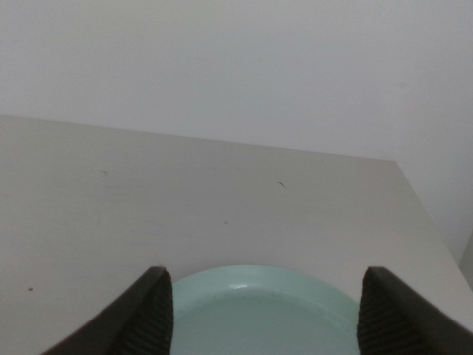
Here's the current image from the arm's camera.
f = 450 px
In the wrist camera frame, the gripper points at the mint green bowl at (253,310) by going down.
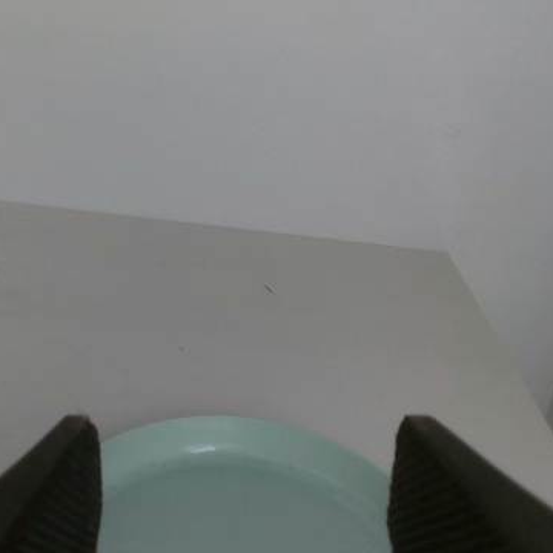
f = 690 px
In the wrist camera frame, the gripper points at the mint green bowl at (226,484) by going down.
